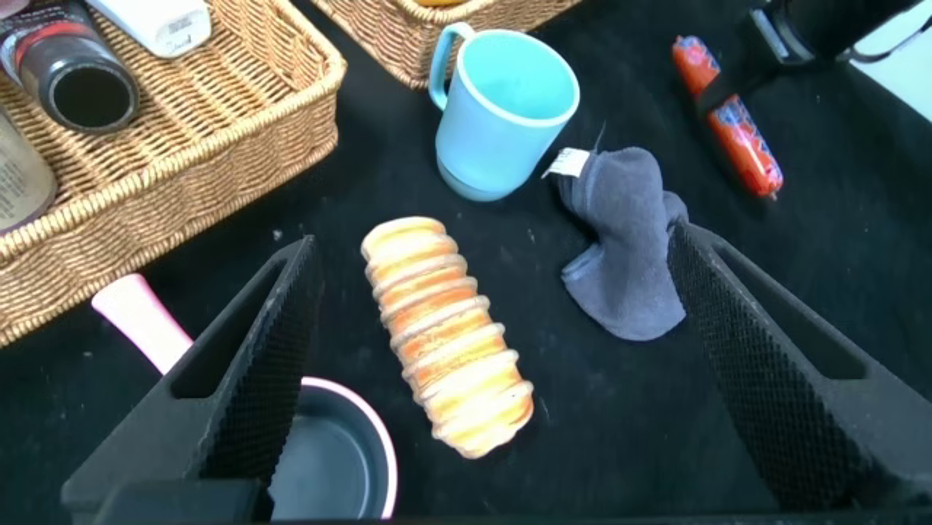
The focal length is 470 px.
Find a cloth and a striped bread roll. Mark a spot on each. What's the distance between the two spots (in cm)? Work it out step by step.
Cloth: pixel (616, 277), depth: about 32.7 cm
Striped bread roll: pixel (460, 374), depth: about 25.1 cm
Offset in the image plane: about 11.9 cm
Depth offset = 32.7 - 25.1 = 7.6 cm
Straight-line distance = sqrt(offset in the image plane^2 + depth offset^2) = sqrt(11.9^2 + 7.6^2) = 14.1 cm
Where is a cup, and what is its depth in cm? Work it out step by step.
Location: (497, 133)
Opposite edges: (484, 200), (514, 32)
Apparent size = sqrt((514 - 484)^2 + (200 - 32)^2) = 171 px
Actual size: about 11.3 cm
Distance = focal length * actual size / apparent size = 470 * 11.3 / 171 = 31.1 cm
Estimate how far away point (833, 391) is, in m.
0.072
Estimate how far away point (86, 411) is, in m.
0.231
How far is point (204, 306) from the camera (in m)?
0.268
